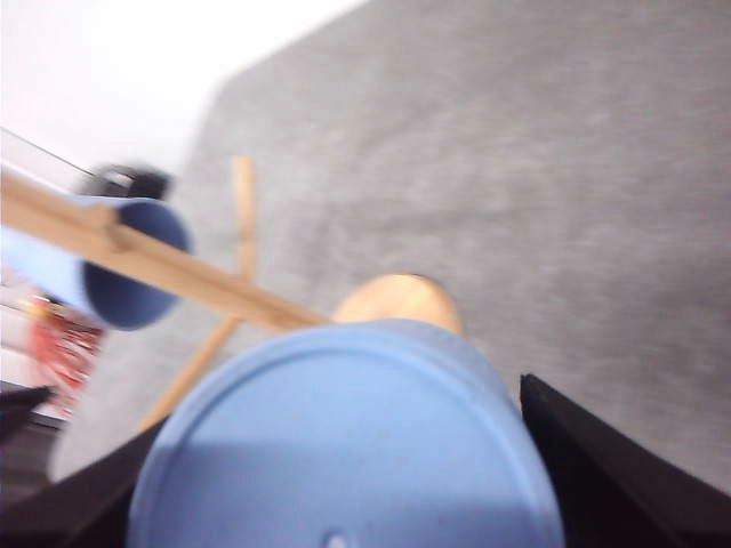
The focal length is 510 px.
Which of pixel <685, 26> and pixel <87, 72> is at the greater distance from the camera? pixel <87, 72>
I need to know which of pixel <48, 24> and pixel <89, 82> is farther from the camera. pixel <89, 82>
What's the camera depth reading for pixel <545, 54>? approximately 42.8 centimetres
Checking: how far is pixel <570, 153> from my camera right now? approximately 36.9 centimetres
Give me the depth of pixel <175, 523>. approximately 7.2 centimetres
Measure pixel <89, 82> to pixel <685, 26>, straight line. approximately 134.7 centimetres
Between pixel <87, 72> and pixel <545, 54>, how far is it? approximately 119.9 centimetres
